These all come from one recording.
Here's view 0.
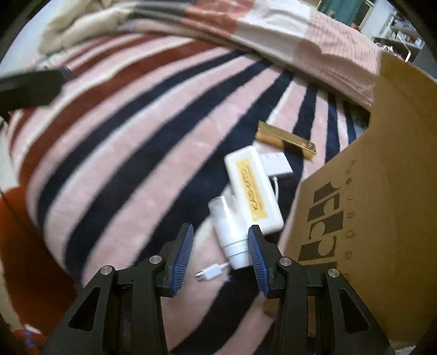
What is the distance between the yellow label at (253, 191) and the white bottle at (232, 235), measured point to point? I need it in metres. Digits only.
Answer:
0.042
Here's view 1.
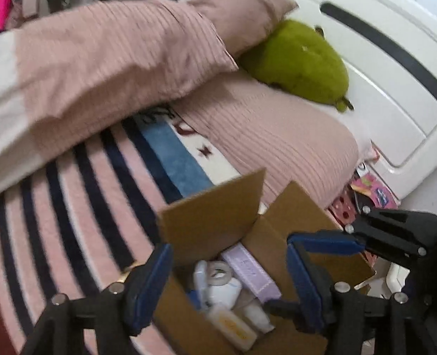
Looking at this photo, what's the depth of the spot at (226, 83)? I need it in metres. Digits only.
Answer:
0.532
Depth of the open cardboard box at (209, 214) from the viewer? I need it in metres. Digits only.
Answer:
0.211
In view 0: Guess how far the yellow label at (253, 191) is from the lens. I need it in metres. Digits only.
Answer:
0.145
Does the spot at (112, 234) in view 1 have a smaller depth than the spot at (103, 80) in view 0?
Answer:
No
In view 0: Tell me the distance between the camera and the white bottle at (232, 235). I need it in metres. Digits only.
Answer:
0.128
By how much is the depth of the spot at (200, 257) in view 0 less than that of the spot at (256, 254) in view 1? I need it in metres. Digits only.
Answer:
0.169
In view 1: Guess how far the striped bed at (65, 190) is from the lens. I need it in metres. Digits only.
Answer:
0.333
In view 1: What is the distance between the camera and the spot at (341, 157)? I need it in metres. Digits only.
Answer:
0.429
